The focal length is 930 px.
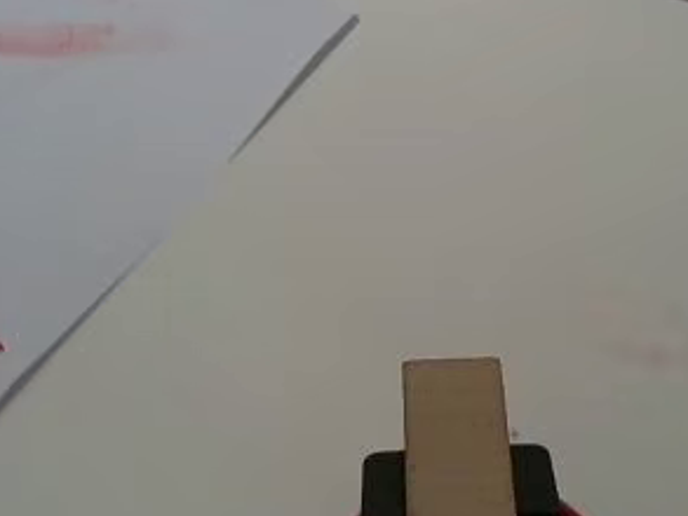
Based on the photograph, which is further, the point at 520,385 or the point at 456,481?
the point at 520,385

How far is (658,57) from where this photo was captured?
0.336 meters

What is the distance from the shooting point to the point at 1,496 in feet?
0.723

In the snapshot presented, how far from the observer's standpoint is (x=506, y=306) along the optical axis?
26.3cm

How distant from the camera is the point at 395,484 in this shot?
0.155 meters

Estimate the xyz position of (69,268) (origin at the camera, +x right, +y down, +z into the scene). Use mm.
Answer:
(-73, 3, 257)

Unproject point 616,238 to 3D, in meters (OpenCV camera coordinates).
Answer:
(0.086, -0.006, 0.283)

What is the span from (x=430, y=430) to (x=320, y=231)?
0.413 feet

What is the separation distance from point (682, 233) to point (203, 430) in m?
0.161

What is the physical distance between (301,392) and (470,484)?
3.86 inches

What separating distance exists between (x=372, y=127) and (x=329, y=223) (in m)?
0.043

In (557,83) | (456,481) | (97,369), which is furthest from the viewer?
(557,83)

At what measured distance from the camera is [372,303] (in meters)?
0.260

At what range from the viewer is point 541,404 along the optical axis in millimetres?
245

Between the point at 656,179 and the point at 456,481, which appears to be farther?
the point at 656,179

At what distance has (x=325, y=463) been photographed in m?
0.231

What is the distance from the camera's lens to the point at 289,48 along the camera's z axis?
0.318 meters

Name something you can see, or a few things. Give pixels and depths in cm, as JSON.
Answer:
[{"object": "stamp", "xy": [459, 484], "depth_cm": 14.9}]
